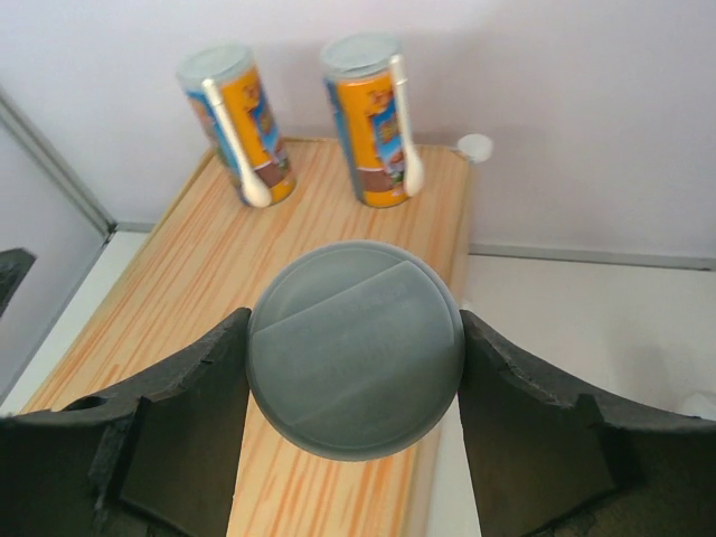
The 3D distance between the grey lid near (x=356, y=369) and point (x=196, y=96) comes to 0.315 m.
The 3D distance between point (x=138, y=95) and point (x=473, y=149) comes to 0.517 m.
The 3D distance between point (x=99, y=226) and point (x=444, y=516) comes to 0.861 m.
